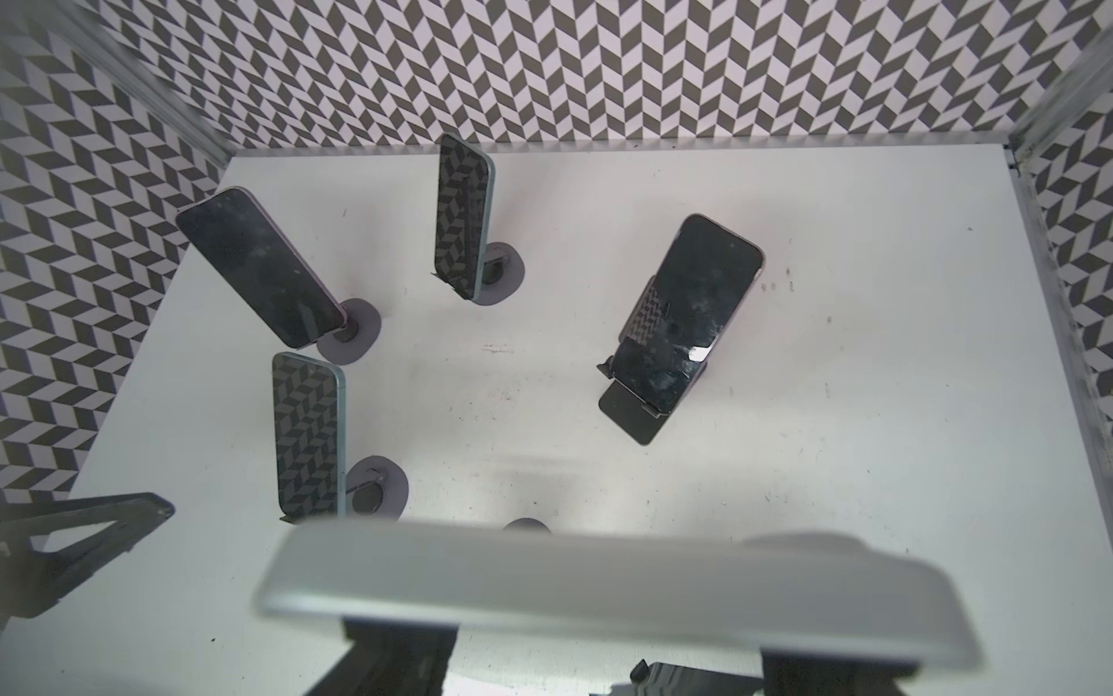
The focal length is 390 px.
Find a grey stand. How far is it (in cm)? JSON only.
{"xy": [500, 254], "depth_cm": 51.0}
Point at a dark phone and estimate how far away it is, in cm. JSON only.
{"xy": [713, 264], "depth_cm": 30.1}
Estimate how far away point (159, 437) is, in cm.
48.3
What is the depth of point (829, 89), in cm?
45.3
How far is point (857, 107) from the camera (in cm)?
46.8
